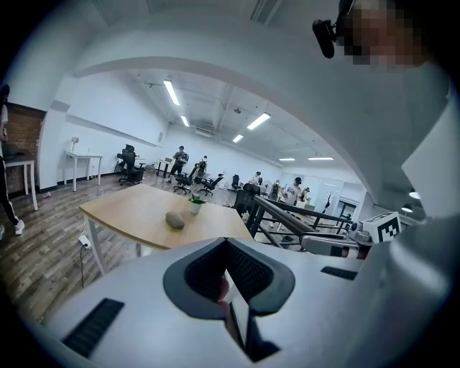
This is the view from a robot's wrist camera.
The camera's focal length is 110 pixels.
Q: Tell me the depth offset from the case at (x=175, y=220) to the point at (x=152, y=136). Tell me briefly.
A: 3.52 m more distance.
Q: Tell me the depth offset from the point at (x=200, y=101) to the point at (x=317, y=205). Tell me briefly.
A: 0.69 m more distance.
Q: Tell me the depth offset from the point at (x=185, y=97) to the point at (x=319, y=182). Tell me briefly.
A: 1.13 m more distance.
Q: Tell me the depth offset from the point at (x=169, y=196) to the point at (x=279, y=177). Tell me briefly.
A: 5.47 m more distance.
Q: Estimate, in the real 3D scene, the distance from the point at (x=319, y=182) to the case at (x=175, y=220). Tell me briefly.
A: Approximately 5.99 m.
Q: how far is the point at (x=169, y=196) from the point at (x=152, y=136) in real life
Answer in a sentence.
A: It comes to 4.83 m.
